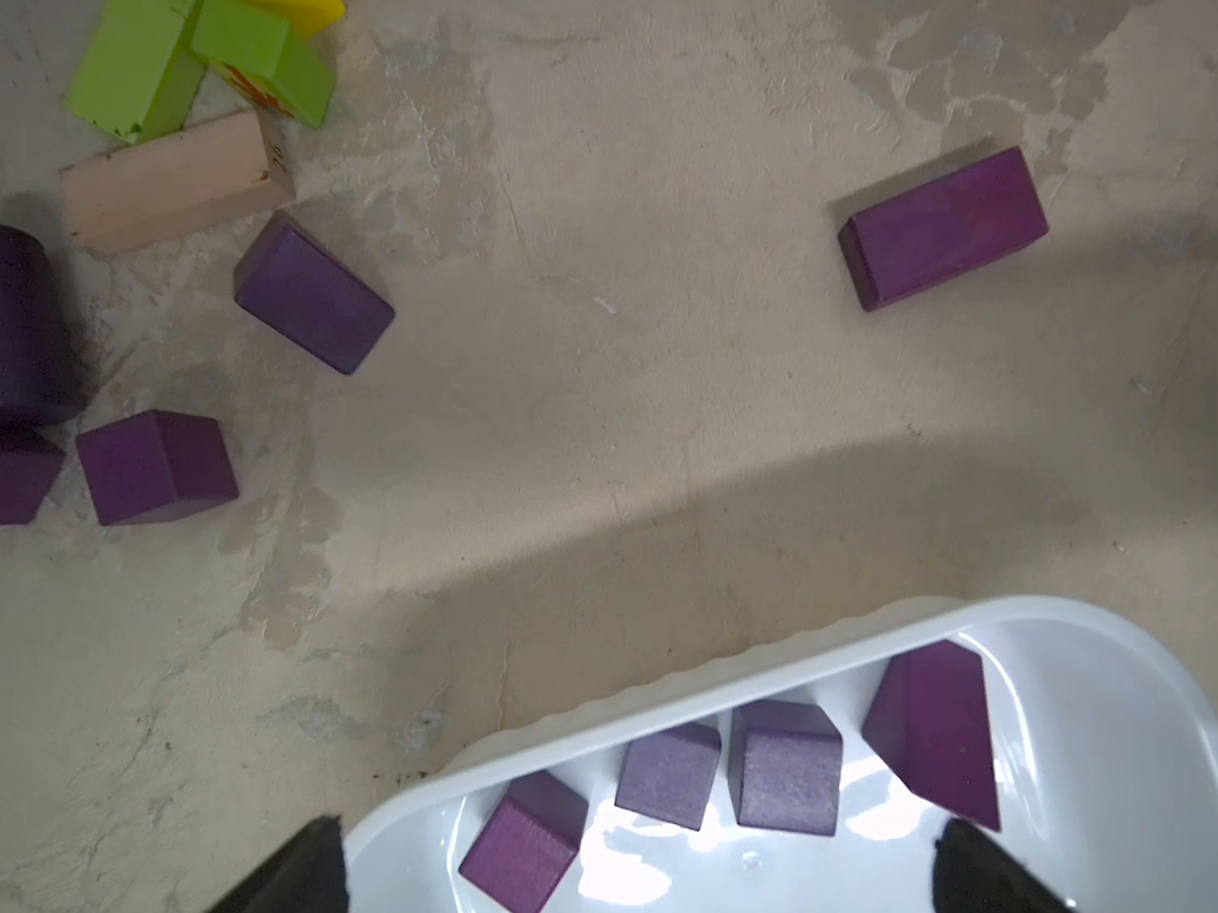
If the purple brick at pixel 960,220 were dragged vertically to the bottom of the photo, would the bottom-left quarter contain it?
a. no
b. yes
a. no
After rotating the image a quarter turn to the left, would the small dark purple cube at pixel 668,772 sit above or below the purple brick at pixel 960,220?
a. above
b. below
b. below
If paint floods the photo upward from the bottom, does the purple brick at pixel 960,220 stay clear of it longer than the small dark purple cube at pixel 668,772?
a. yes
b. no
a. yes
